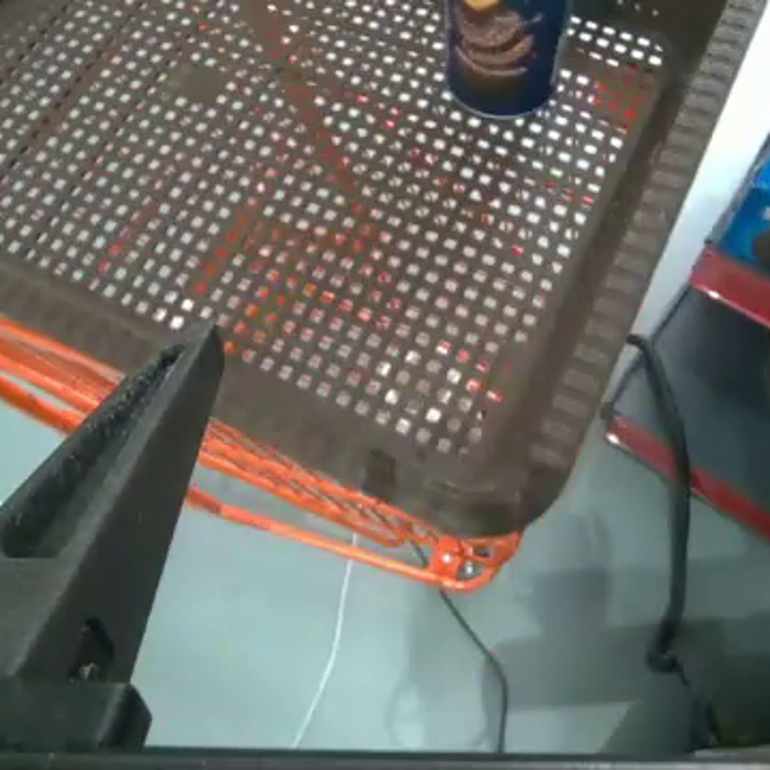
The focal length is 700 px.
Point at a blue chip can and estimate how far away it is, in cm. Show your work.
Position in the image: (503, 52)
Edge pixels: (448, 58), (557, 58)
Apparent span = 557 - 448 = 109 px
Physical span ≈ 5.7 cm
Distance from the camera = focal length × physical span / apparent span = 700 × 5.7 / 109 = 36.6 cm
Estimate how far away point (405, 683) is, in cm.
104.7
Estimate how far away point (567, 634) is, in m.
1.05
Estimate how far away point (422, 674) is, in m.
1.05
